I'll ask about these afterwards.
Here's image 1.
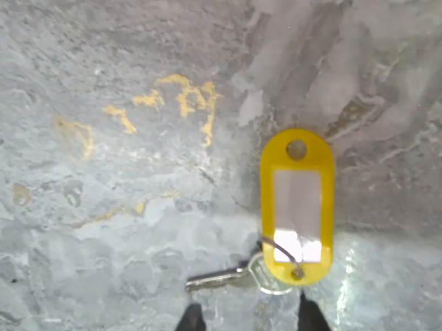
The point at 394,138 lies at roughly 10.4 centimetres from the camera.
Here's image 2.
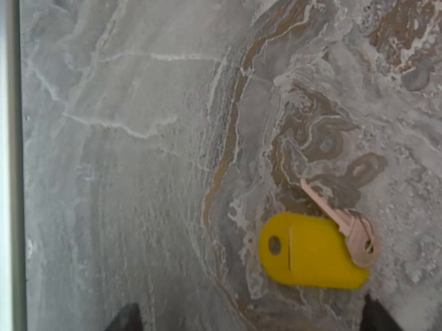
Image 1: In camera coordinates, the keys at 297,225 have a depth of 12.3 centimetres.
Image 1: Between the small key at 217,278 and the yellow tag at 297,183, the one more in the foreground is the yellow tag.
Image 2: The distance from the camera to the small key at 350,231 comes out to 14.0 centimetres.
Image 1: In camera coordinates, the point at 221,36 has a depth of 10.4 centimetres.
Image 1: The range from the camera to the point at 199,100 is 11.3 centimetres.
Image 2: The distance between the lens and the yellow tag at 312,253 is 13.2 centimetres.
